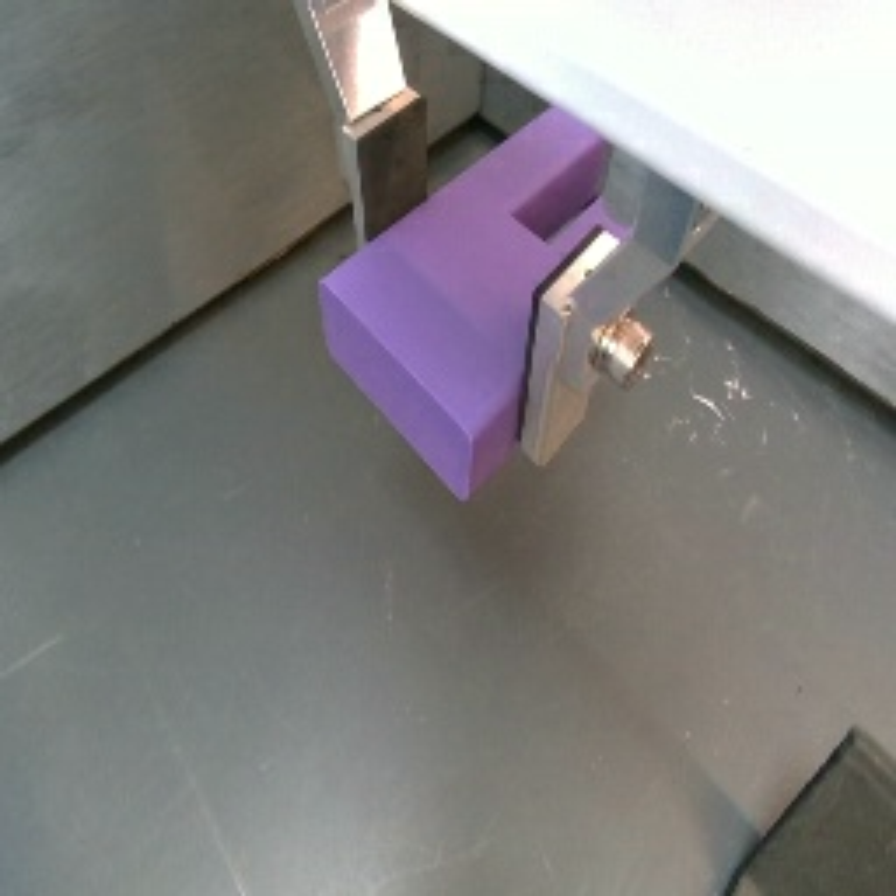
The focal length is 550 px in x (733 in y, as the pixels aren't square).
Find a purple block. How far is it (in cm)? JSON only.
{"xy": [432, 320], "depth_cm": 12.9}
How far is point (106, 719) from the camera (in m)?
0.17
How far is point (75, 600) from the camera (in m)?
0.19
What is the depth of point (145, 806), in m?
0.16
